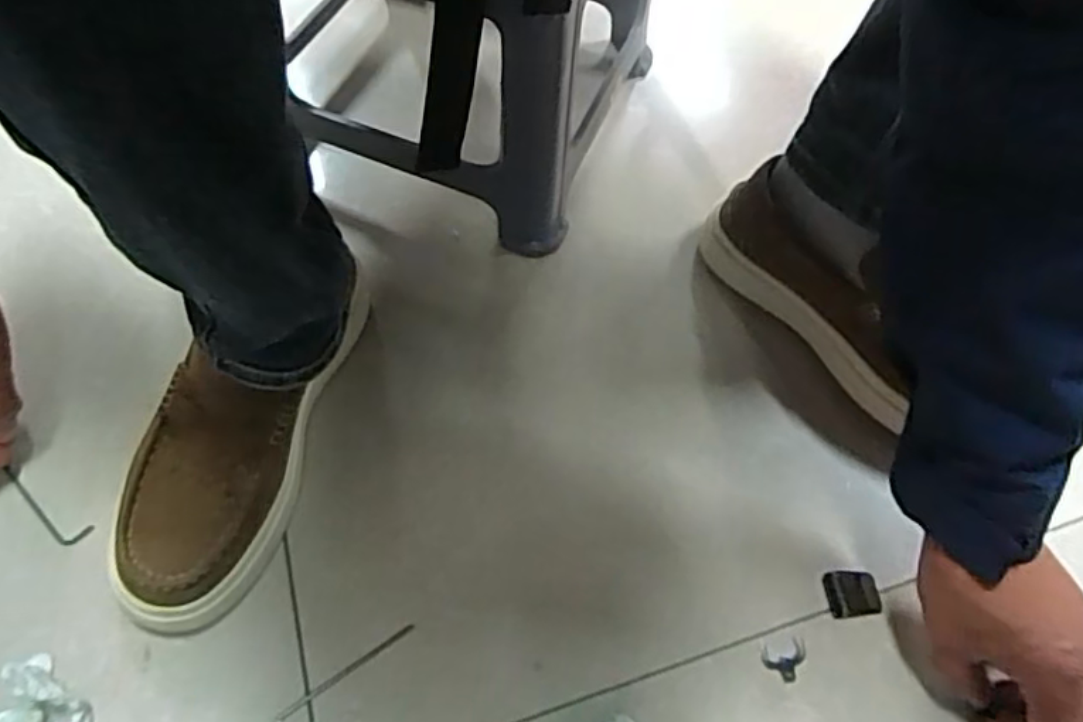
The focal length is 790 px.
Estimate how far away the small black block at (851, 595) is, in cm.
52.5
